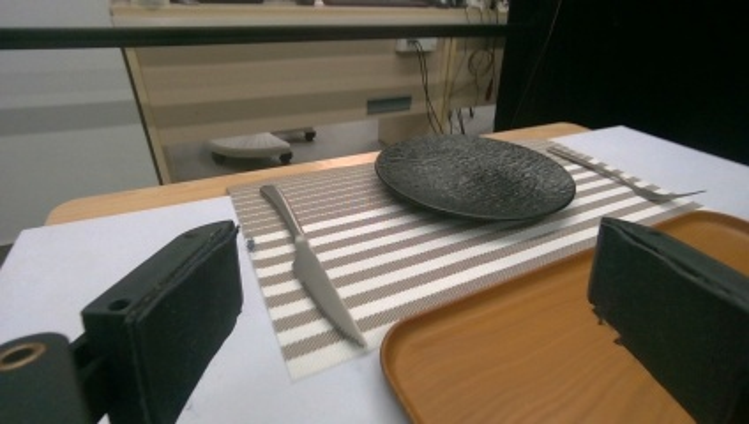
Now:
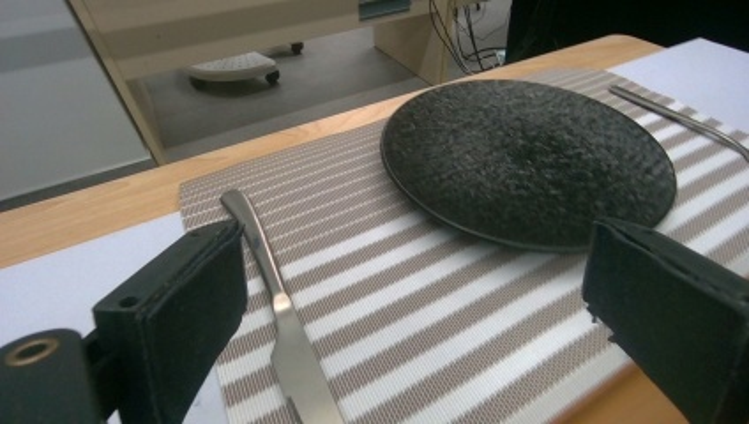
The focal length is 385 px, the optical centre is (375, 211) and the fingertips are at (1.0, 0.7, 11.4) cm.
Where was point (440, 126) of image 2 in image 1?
[419, 157]
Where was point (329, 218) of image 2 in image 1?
[336, 204]
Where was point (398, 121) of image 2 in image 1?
[388, 152]
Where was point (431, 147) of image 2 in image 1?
[412, 169]
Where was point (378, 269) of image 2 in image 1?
[373, 229]
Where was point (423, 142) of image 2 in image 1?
[406, 165]
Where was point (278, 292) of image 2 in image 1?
[299, 235]
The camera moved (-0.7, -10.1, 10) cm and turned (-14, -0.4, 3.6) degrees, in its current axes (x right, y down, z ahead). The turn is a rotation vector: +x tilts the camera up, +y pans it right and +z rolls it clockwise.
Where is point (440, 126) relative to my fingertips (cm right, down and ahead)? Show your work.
In image 1: (419, 157)
Lens distortion: small
With the camera's turn undone = (419, 157) rotated by (14, 0.4, -3.6) degrees = (418, 53)
Parallax in y = 53 - 126 = -73 px
Pixels from centre = 53 - 211 = -158 px
Depth = (focal length × move down - pixels from centre × move ahead) / parallax = (385 × (-10.1) - (-158) × 10) / (-73) = (-3888.5 - (-1580)) / (-73) = -2308.5 / (-73) = 31.6 cm
Right of the camera = (x - centre x) × depth / focal length = (440 - 375) × 31.6 / 385 = 5.3 cm
Down from the camera = (y - centre y) × depth / focal length = (126 - 211) × 31.6 / 385 = -7.0 cm
From the fingertips = (right, down, depth) - fingertips = (5.3, -7.0, 31.6) - (1.0, 0.7, 11.4) = (4.3, -7.7, 20.2) cm
Between the fingers? no
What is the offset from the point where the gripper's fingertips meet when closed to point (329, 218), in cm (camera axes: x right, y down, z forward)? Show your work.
In image 1: (336, 204)
Lens distortion: small
With the camera's turn undone = (336, 204) rotated by (14, 0.4, -3.6) degrees = (334, 110)
Parallax in y = 110 - 218 = -108 px
Pixels from centre = 110 - 211 = -101 px
Depth = (focal length × move down - pixels from centre × move ahead) / parallax = (385 × (-10.1) - (-101) × 10) / (-108) = (-3888.5 - (-1010)) / (-108) = -2878.5 / (-108) = 26.7 cm
Right of the camera = (x - centre x) × depth / focal length = (329 - 375) × 26.7 / 385 = -3.2 cm
Down from the camera = (y - centre y) × depth / focal length = (218 - 211) × 26.7 / 385 = 0.5 cm
From the fingertips = (right, down, depth) - fingertips = (-3.2, 0.5, 26.7) - (1.0, 0.7, 11.4) = (-4.2, -0.2, 15.3) cm
Between the fingers? no
